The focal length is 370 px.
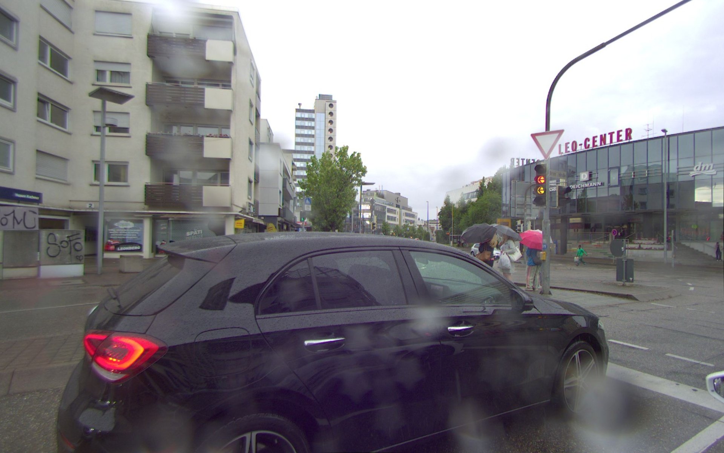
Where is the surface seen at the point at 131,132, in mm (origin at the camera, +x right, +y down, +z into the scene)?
(-13435, -5354, 21419)

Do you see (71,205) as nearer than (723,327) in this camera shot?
No

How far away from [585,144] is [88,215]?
26.3m

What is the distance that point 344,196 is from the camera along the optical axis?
1365 inches

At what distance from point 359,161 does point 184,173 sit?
13968 millimetres

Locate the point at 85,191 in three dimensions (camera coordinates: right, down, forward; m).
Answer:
(-15.83, -2.06, 21.07)

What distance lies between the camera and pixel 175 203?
2180 cm

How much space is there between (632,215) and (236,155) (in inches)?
1752

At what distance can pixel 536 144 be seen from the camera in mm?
10035

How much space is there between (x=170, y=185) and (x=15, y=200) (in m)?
7.74

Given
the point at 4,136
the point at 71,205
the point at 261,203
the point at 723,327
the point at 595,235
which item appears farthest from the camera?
the point at 595,235

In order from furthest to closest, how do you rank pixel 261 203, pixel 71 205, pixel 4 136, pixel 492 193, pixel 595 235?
pixel 492 193
pixel 595 235
pixel 261 203
pixel 71 205
pixel 4 136

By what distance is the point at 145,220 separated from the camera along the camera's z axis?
21.5 meters

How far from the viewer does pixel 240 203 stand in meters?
24.8

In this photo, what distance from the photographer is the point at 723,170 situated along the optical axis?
33221 mm

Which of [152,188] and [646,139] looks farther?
[646,139]

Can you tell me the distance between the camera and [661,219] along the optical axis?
42.9 metres

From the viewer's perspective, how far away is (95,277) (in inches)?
496

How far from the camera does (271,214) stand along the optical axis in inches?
1271

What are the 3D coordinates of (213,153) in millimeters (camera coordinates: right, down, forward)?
(-8810, -4268, 21667)

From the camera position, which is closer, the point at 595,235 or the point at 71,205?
the point at 71,205

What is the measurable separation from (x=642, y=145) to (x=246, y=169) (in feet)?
126

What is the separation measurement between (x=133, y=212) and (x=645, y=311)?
77.0 ft
